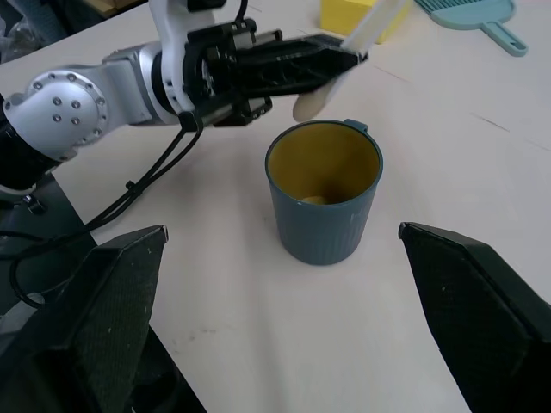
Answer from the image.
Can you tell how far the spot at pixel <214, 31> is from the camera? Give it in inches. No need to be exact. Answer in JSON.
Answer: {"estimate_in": 8}
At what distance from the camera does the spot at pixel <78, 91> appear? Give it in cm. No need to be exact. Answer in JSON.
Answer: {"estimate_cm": 23}
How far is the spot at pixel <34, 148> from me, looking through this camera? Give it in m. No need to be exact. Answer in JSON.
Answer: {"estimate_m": 0.24}
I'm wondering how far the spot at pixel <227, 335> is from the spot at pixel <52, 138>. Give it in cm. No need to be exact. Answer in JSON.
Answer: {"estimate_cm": 19}
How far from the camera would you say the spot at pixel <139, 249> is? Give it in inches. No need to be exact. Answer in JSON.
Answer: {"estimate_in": 3}
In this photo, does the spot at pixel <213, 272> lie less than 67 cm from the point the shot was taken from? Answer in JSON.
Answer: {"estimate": true}
